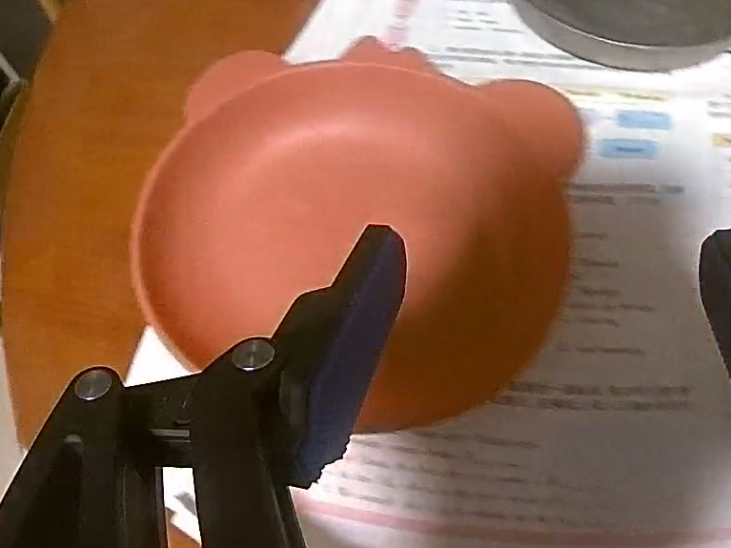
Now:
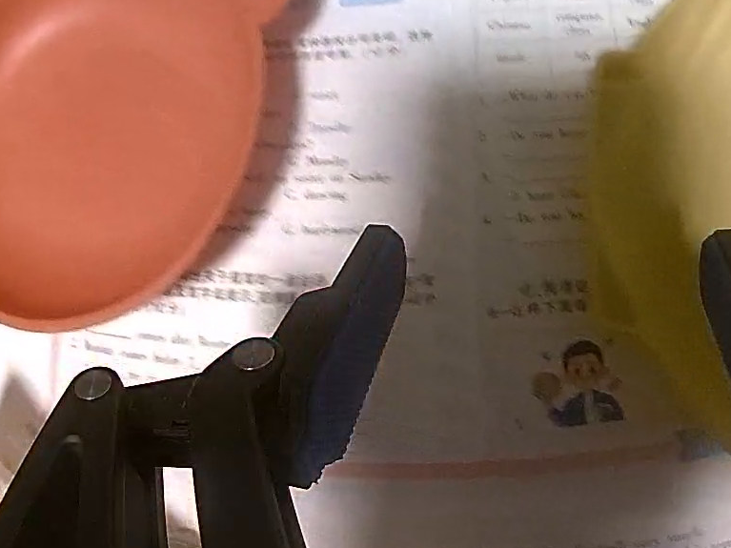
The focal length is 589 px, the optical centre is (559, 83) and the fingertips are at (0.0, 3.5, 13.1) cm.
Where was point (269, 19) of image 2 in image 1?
[558, 171]
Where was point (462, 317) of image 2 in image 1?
[708, 419]
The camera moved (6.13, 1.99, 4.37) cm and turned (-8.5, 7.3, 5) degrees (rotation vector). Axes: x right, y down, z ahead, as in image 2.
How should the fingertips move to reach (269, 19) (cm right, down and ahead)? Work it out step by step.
Same point in image 1: (558, 171)
Lens distortion: too large to triangulate
Estimated depth: about 15.5 cm
Right of the camera: about -8.4 cm
Down from the camera: about -1.9 cm
From the fingertips = (right, down, depth) - fingertips = (-8.4, -1.9, 15.5) - (0.0, 3.5, 13.1) = (-8.4, -5.4, 2.4) cm
Between the fingers? no
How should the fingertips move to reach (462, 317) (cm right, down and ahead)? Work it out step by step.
Same point in image 1: (708, 419)
Lens distortion: too large to triangulate
Estimated depth: about 14.3 cm
Right of the camera: about -2.5 cm
Down from the camera: about 6.1 cm
From the fingertips = (right, down, depth) - fingertips = (-2.5, 6.1, 14.3) - (0.0, 3.5, 13.1) = (-2.5, 2.6, 1.2) cm
Between the fingers? no
